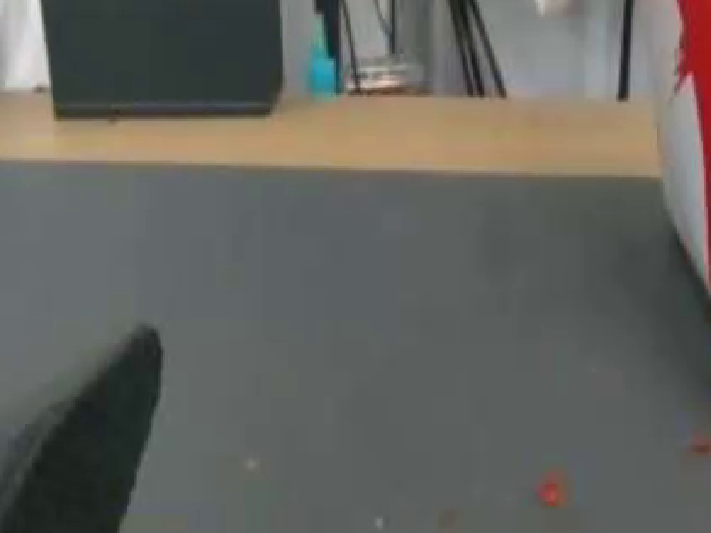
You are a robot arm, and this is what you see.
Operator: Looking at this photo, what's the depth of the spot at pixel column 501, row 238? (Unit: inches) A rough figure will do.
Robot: 19 in
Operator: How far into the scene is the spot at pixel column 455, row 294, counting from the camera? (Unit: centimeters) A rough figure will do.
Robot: 42 cm
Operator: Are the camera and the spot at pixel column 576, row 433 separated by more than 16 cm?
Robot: Yes
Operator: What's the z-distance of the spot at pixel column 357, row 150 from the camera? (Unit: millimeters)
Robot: 684 mm
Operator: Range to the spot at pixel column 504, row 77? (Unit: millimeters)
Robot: 2871 mm
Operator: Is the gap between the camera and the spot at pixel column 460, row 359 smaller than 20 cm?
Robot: No
